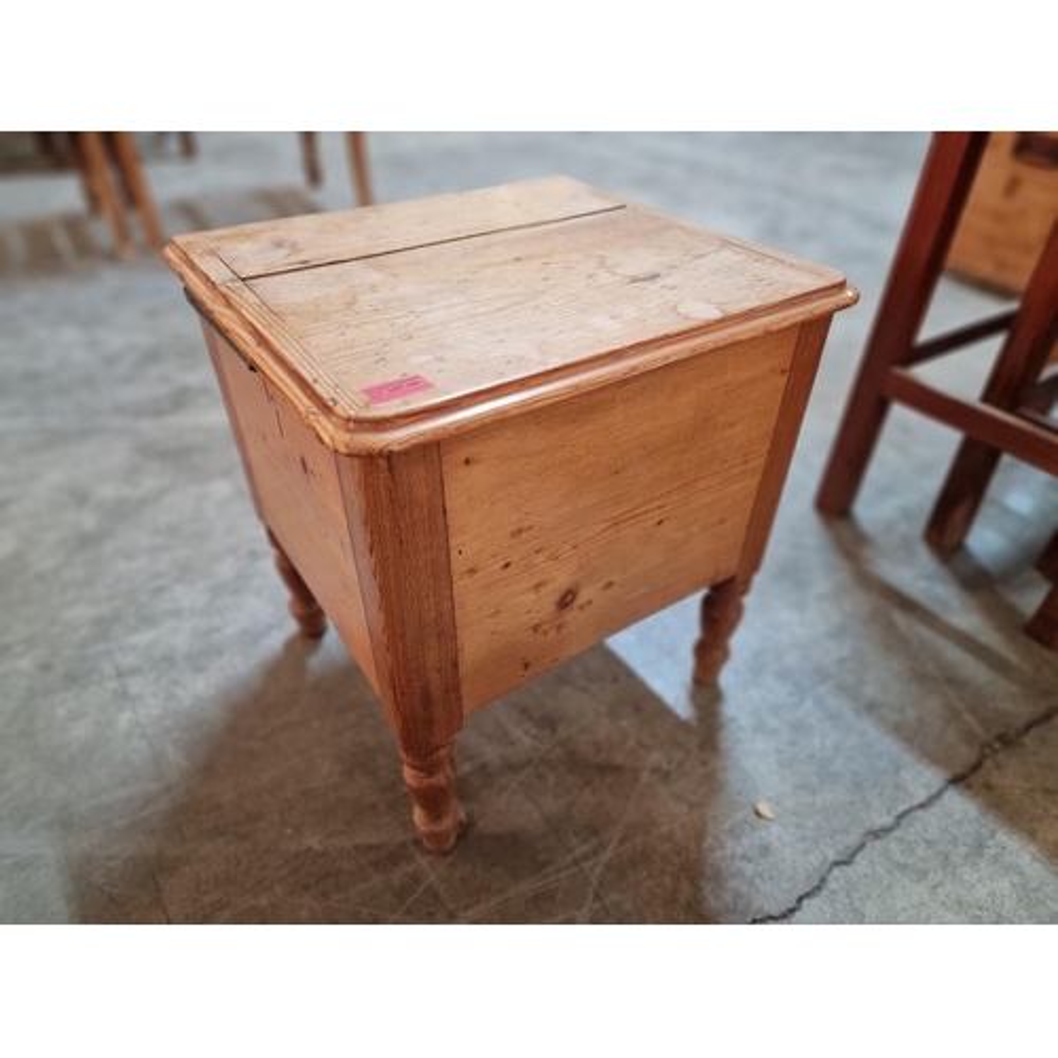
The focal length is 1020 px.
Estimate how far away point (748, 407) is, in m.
0.89
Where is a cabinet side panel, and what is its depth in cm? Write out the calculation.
Position in the image: (604, 506)
Edge pixels: (460, 629), (794, 341)
Apparent size = √((794 - 460)² + (629 - 341)²) = 441 px
Physical size ≈ 37.0 cm
Distance from the camera = focal length · physical size / apparent size = 1020 · 37.0 / 441 = 85.6 cm
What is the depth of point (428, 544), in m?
0.76
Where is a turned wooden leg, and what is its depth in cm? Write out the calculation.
Position in the image: (434, 796)
Edge pixels: (426, 754), (445, 851)
Apparent size = √((445 - 426)² + (851 - 754)²) = 99 px
Physical size ≈ 9.1 cm
Distance from the camera = focal length · physical size / apparent size = 1020 · 9.1 / 99 = 93.8 cm
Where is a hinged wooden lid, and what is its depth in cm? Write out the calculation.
Position in the image: (483, 305)
Edge pixels: (210, 318), (845, 286)
Apparent size = √((845 - 210)² + (318 - 286)²) = 636 px
Physical size ≈ 52.1 cm
Distance from the camera = focal length · physical size / apparent size = 1020 · 52.1 / 636 = 83.6 cm
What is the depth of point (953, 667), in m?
1.21
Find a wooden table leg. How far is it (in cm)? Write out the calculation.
Position in the image: (902, 307)
Edge pixels: (830, 511), (965, 134)
Apparent size = √((965 - 830)² + (511 - 134)²) = 400 px
Physical size ≈ 49.7 cm
Distance from the camera = focal length · physical size / apparent size = 1020 · 49.7 / 400 = 126.7 cm
